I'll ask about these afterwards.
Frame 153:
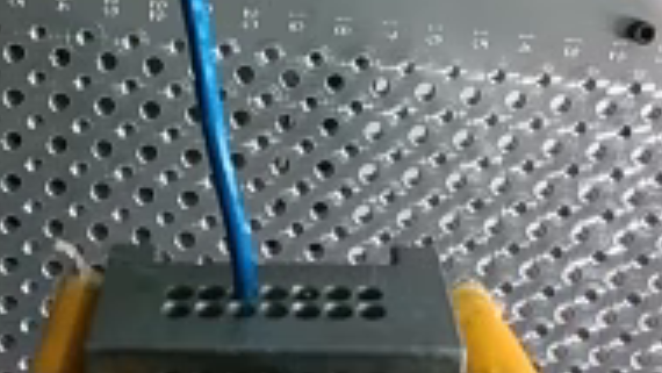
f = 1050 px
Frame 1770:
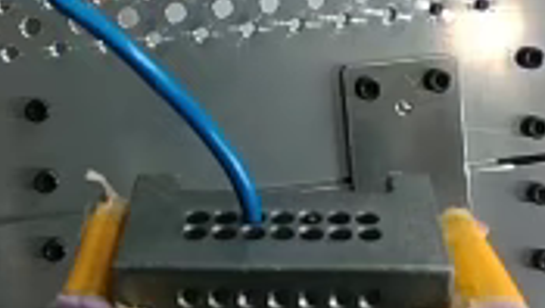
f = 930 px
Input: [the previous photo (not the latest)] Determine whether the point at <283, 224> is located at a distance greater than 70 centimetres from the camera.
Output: no
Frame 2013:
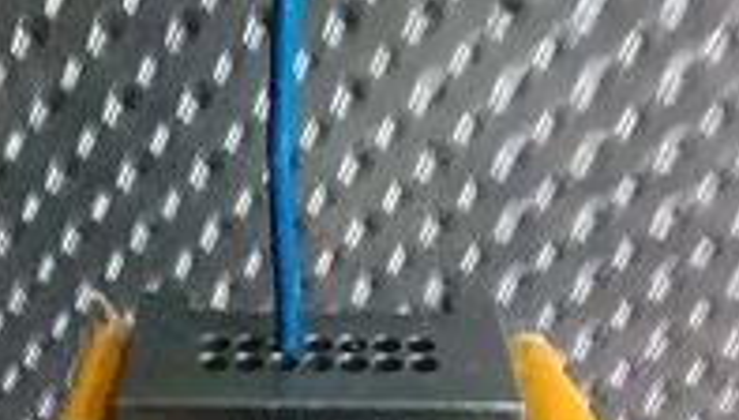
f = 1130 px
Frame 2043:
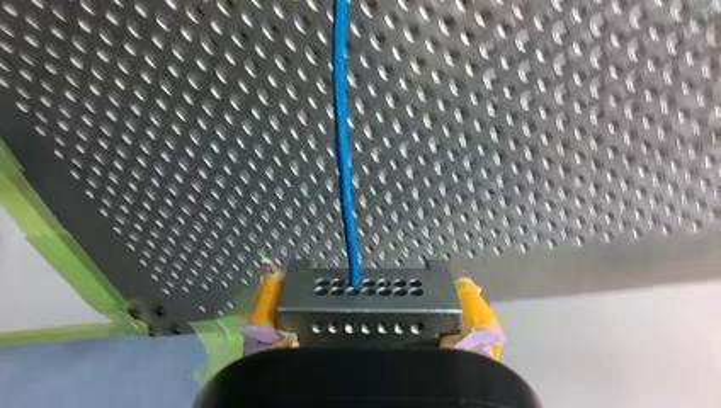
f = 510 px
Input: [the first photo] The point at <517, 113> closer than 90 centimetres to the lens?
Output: yes
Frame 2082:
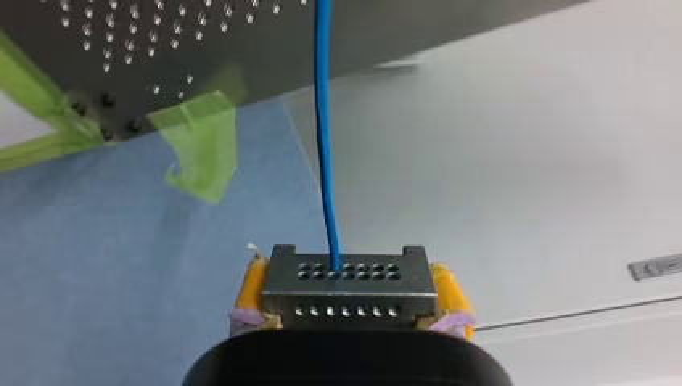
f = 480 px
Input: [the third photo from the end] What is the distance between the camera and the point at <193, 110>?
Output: 29.0 centimetres
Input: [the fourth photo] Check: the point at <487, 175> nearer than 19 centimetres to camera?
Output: no
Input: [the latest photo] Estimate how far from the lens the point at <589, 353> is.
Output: 69.1 centimetres
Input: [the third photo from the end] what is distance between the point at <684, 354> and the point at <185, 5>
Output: 16.7 centimetres
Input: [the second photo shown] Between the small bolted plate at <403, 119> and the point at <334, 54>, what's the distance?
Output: 4.0 centimetres
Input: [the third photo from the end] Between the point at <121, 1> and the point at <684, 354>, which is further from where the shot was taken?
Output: the point at <684, 354>
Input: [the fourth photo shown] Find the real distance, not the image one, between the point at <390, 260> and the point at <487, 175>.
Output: 11.3 centimetres
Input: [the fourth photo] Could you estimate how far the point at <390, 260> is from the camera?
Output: 42.4 centimetres
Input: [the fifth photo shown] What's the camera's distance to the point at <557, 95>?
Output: 67.9 centimetres
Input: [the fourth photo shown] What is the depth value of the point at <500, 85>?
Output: 31.2 centimetres
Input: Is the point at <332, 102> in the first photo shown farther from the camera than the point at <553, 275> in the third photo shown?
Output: yes
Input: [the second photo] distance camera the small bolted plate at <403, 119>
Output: 39.8 centimetres
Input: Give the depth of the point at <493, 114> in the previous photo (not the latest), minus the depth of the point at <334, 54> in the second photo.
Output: -7.1 centimetres
